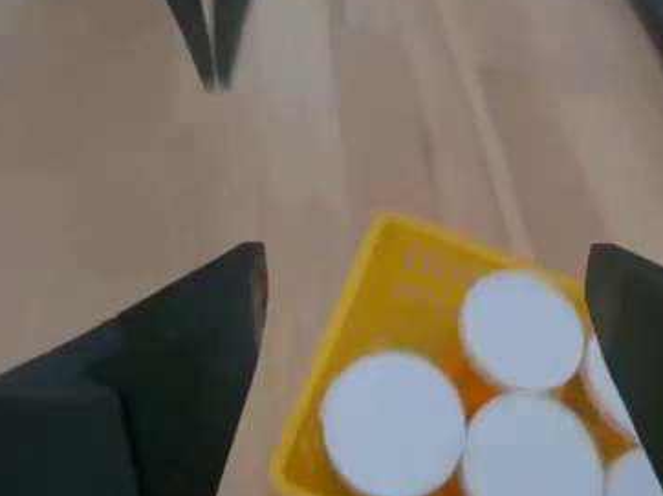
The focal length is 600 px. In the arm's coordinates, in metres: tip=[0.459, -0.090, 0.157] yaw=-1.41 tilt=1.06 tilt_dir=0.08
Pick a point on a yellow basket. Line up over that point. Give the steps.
Yellow basket: at (416, 268)
Spot straight below the gripper: (354, 444)
Error right in the picture ≈ 0.028 m
Error up in the picture ≈ 0.081 m
Picture right, in the arm's axes = (cos(yaw), sin(yaw)) = (cos(-1.41), sin(-1.41)) = (0.160, -0.987)
Picture up, in the arm's axes = (-sin(yaw), cos(yaw)) = (0.987, 0.160)
Move = error right × picture right + error up × picture up = 0.028 × (0.160, -0.987) + 0.081 × (0.987, 0.160) = (0.084, -0.015) m
Goal = tip + move = (0.459, -0.090) + (0.084, -0.015) = (0.543, -0.105) m
Length of the move = √(0.084² + (-0.015)²) = 0.085 m
Lined up already (within 0.02 m)? 0.085 ≥ 0.02, so no
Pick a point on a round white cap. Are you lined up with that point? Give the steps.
Round white cap: at (522, 335)
Spot straight below the gripper: (354, 444)
Error right in the picture ≈ 0.059 m
Error up in the picture ≈ 0.039 m
Picture right, in the arm's axes = (cos(yaw), sin(yaw)) = (cos(-1.41), sin(-1.41)) = (0.160, -0.987)
Picture up, in the arm's axes = (-sin(yaw), cos(yaw)) = (0.987, 0.160)
Move = error right × picture right + error up × picture up = 0.059 × (0.160, -0.987) + 0.039 × (0.987, 0.160) = (0.048, -0.052) m
Goal = tip + move = (0.459, -0.090) + (0.048, -0.052) = (0.507, -0.142) m
Length of the move = √(0.048² + (-0.052)²) = 0.071 m
Lined up (within 0.02 m)? 0.071 ≥ 0.02, so no
